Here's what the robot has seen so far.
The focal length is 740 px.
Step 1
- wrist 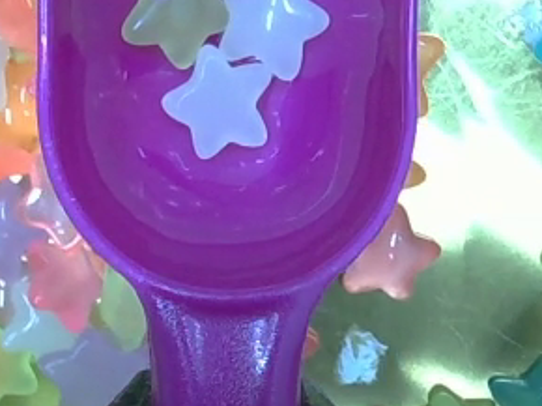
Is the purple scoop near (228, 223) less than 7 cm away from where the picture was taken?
No.

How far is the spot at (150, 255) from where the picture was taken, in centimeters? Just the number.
10.4

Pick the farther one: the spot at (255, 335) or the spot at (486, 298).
spot at (486, 298)

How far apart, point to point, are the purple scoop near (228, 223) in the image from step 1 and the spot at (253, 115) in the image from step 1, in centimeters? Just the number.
1.9

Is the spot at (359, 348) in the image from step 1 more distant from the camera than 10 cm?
Yes.

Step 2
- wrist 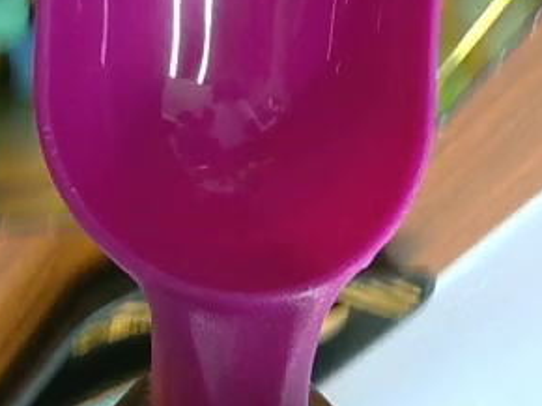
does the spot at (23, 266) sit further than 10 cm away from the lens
Yes.

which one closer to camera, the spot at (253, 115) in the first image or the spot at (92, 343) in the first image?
spot at (253, 115) in the first image

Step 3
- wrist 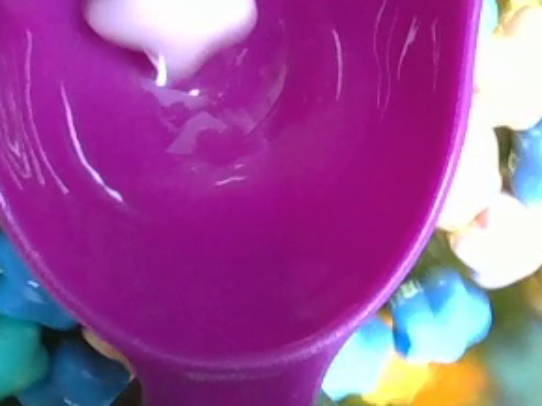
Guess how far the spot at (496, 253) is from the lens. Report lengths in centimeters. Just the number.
16.6

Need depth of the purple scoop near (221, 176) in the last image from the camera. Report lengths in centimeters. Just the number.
10.0

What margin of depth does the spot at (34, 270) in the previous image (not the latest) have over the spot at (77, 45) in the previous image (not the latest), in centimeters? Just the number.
16.6

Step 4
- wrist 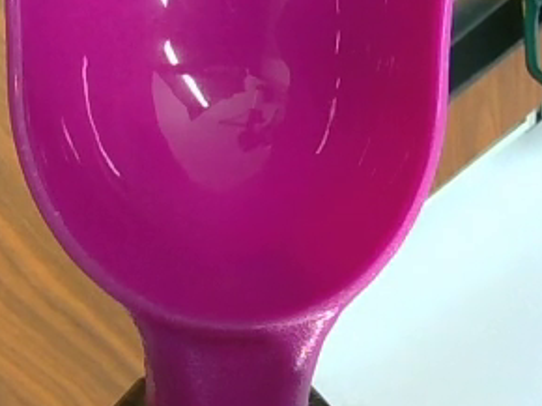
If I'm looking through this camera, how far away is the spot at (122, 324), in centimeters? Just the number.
43.6

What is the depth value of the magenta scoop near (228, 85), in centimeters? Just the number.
11.1

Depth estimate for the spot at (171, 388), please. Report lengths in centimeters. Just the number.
9.6

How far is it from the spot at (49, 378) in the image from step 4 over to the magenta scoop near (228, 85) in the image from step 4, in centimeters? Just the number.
35.7

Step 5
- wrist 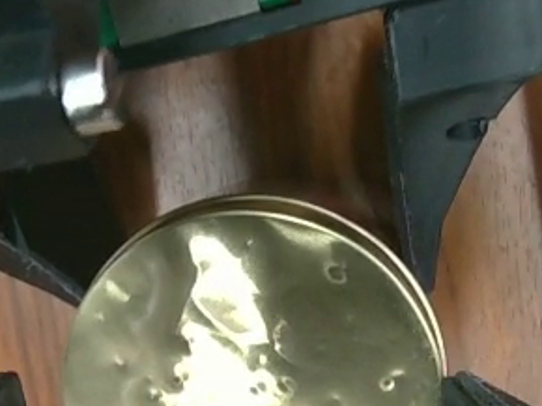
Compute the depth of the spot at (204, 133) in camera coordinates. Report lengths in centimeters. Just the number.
21.6

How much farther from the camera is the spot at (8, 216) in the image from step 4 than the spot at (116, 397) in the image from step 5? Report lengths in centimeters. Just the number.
19.2

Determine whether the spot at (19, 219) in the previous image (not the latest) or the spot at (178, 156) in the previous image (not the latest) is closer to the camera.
spot at (178, 156) in the previous image (not the latest)

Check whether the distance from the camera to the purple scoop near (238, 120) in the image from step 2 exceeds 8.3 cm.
Yes.

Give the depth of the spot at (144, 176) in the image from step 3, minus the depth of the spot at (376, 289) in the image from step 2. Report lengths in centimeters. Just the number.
-29.7

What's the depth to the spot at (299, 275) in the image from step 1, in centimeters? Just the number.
10.3

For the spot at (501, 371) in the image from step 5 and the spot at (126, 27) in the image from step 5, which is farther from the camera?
spot at (501, 371) in the image from step 5

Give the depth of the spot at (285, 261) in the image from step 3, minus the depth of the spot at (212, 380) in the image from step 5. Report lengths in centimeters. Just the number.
-5.7

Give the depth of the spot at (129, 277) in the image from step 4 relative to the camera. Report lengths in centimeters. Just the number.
9.5

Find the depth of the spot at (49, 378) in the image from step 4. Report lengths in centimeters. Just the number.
42.2

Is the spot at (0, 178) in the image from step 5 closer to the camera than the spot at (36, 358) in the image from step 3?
No.

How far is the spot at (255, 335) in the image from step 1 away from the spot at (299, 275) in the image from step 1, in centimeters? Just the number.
1.0

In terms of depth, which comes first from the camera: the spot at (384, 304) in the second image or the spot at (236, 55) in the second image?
spot at (236, 55) in the second image

